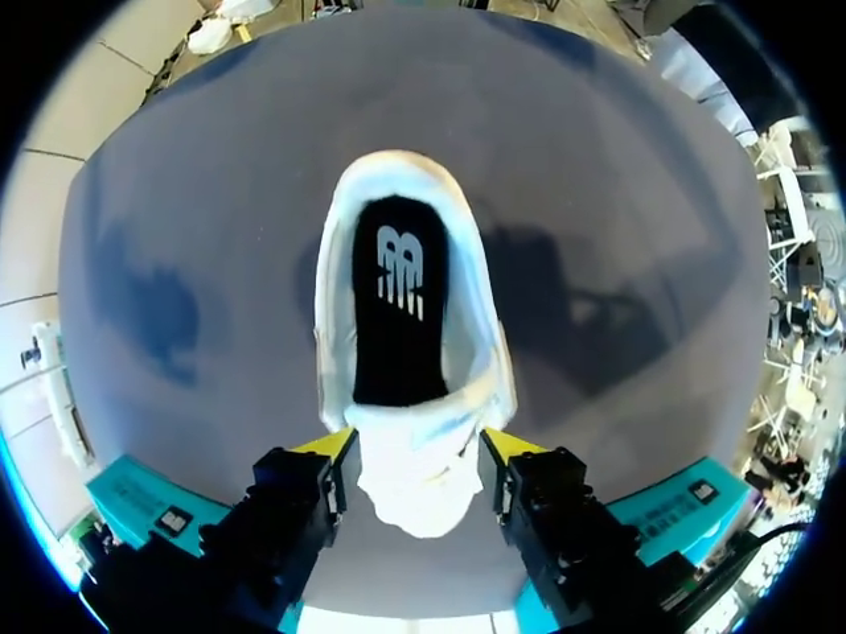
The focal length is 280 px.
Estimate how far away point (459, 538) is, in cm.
25.9
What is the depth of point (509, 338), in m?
0.222
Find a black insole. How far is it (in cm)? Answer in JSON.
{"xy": [401, 254], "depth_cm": 17.0}
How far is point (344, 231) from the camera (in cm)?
12.8
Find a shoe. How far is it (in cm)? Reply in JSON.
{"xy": [413, 350], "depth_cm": 18.1}
